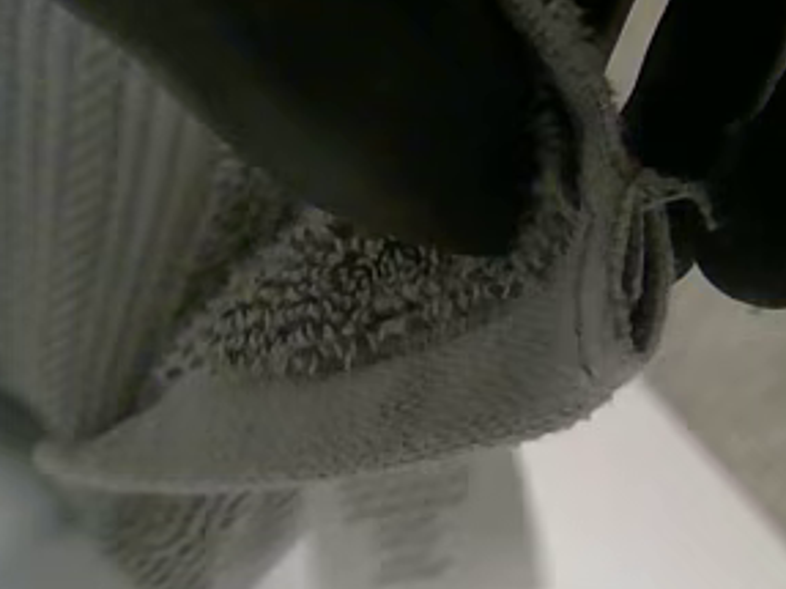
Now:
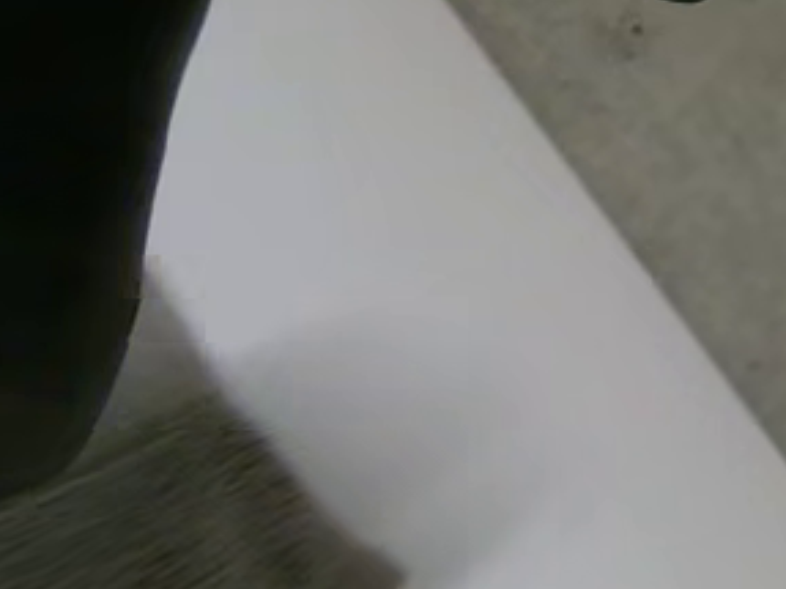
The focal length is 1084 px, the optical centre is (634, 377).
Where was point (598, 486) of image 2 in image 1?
[543, 462]
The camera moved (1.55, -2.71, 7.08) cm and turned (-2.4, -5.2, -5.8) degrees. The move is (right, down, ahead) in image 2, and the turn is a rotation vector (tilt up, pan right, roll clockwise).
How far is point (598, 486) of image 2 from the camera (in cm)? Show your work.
Same point in image 1: (543, 462)
Lens distortion: small
Corrected for the turn = (543, 462) rotated by (2.4, 5.2, 5.8) degrees = (636, 412)
Disparity in y = 412 - 486 = -74 px
Pixels from centre = 412 - 377 = 35 px
Depth = (focal length × move down - pixels from centre × move ahead) / disparity = (1084 × (-2.71) - 35 × 7.08) / (-74) = (-2937.64 - 247.8) / (-74) = -3185.44 / (-74) = 43.0 cm
